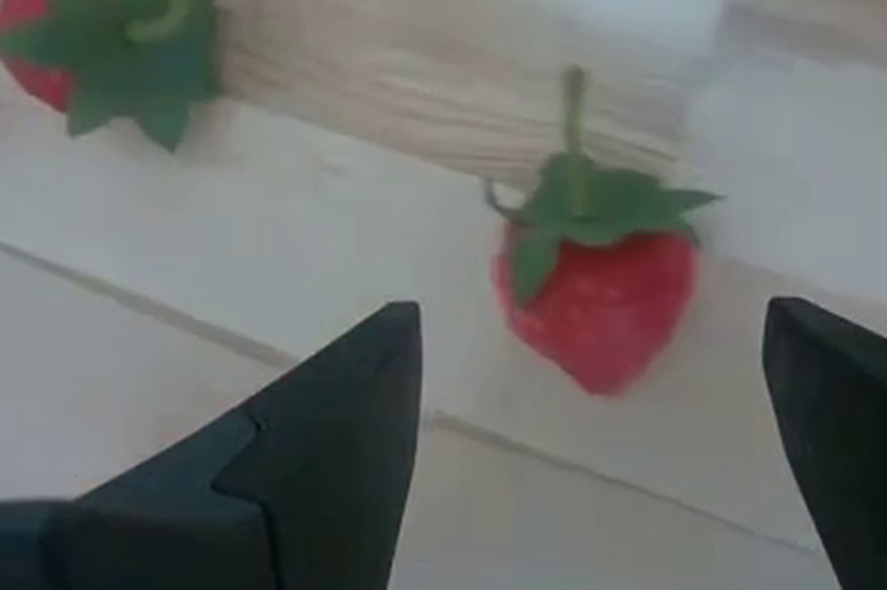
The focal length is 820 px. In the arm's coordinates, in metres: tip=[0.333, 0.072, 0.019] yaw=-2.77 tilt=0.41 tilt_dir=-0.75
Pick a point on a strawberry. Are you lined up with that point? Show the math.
Strawberry: at (595, 263)
Spot straight below the gripper: (611, 304)
Offset right in the picture ≈ -0.003 m
Offset up in the picture ≈ 0.006 m
Picture right, in the arm's axes = (cos(yaw), sin(yaw)) = (cos(-2.77), sin(-2.77)) = (-0.932, -0.363)
Picture up, in the arm's axes = (-sin(yaw), cos(yaw)) = (0.363, -0.932)
Move = offset right * picture right + offset up * picture up = -0.003 * (-0.932, -0.363) + 0.006 * (0.363, -0.932) = (0.005, -0.005) m
Goal = tip + move = (0.333, 0.072) + (0.005, -0.005) = (0.338, 0.067) m
Distance to move = sqrt(0.005^2 + (-0.005)^2) = 0.007 m
Lined up (within 0.02 m)? 0.007 < 0.02, so yes
